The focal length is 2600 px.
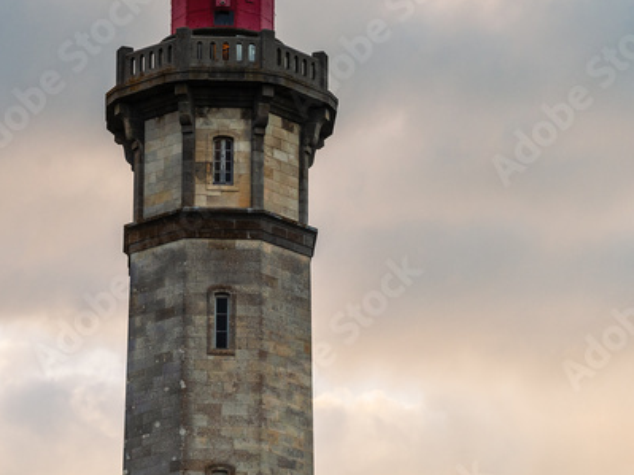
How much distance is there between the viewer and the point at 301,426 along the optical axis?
72505 mm

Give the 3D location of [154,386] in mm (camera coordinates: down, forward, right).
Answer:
(4135, 72357, -4480)

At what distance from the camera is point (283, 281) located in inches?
2899

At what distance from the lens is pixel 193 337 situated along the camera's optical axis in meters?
72.3

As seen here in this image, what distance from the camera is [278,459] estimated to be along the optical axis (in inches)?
2818

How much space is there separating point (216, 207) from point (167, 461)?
755 cm

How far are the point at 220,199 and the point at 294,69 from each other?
4.64 metres

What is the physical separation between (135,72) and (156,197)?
12.8ft

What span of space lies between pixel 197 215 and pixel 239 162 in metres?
2.12

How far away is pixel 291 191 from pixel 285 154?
3.60 ft

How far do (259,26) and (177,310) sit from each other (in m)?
9.71

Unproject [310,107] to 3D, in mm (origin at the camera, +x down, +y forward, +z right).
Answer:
(-3775, 75934, -179)

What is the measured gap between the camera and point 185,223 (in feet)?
241

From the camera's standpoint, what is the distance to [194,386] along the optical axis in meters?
71.8

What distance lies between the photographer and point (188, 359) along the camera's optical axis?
236 feet

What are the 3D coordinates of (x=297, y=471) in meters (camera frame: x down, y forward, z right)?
(6.45, 71.96, -0.53)

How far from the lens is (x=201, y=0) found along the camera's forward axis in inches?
3044

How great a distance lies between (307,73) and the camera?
7604 centimetres
